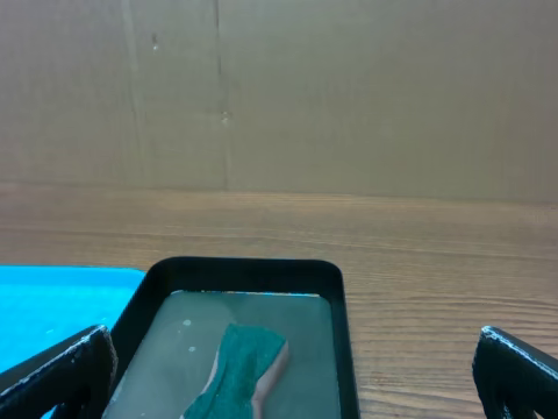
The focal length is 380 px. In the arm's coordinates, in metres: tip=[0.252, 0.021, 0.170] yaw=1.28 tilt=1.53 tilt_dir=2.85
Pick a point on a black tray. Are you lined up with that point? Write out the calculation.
Black tray: at (295, 361)
Going straight down, the gripper lands: below the image
Gap right in the image ≈ 0.003 m
Gap up in the image ≈ 0.154 m
Image right, in the arm's axes = (cos(yaw), sin(yaw)) = (cos(1.28), sin(1.28)) = (0.287, 0.958)
Image up, in the arm's axes = (-sin(yaw), cos(yaw)) = (-0.958, 0.287)
Move = gap right * image right + gap up * image up = 0.003 * (0.287, 0.958) + 0.154 * (-0.958, 0.287) = (-0.147, 0.047) m
Target = tip + move = (0.252, 0.021) + (-0.147, 0.047) = (0.105, 0.068) m
Distance to move = sqrt((-0.147)^2 + 0.047^2) = 0.154 m
Lined up (within 0.02 m)? 0.154 >= 0.02, so no
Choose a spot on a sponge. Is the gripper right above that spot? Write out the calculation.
Sponge: at (237, 367)
Going straight down, the gripper lands: below the image
Gap right in the image ≈ -0.040 m
Gap up in the image ≈ 0.124 m
Image right, in the arm's axes = (cos(yaw), sin(yaw)) = (cos(1.28), sin(1.28)) = (0.287, 0.958)
Image up, in the arm's axes = (-sin(yaw), cos(yaw)) = (-0.958, 0.287)
Move = gap right * image right + gap up * image up = -0.040 * (0.287, 0.958) + 0.124 * (-0.958, 0.287) = (-0.130, -0.003) m
Target = tip + move = (0.252, 0.021) + (-0.130, -0.003) = (0.122, 0.018) m
Distance to move = sqrt((-0.130)^2 + (-0.003)^2) = 0.130 m
Lined up (within 0.02 m)? 0.130 >= 0.02, so no
